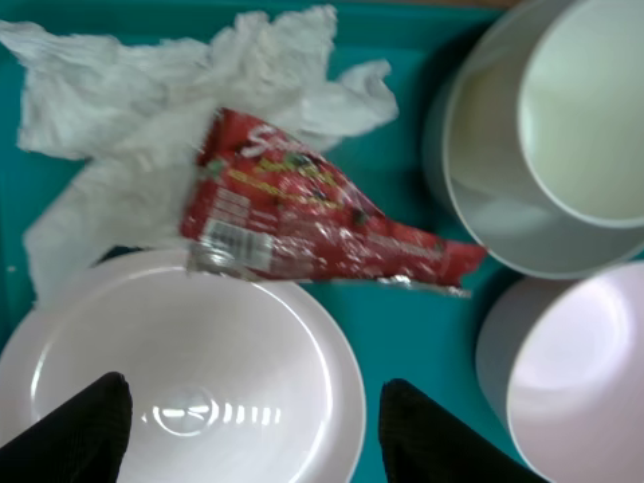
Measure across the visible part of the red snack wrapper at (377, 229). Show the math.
Actual size ≈ 12.8 cm
Edges: (196, 185), (483, 256)
Apparent size = √((483 − 196)² + (256 − 185)²) = 296 px
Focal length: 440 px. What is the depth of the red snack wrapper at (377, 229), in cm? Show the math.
Depth = focal length × actual size ÷ apparent size = 440 × 12.8 ÷ 296 = 19.0 cm
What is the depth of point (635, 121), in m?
0.147
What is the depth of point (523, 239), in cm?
21.4
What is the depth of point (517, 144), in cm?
13.7
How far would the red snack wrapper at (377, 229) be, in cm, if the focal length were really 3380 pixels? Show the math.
Depth = focal length × actual size ÷ apparent size = 3380 × 12.8 ÷ 296 = 146.2 cm
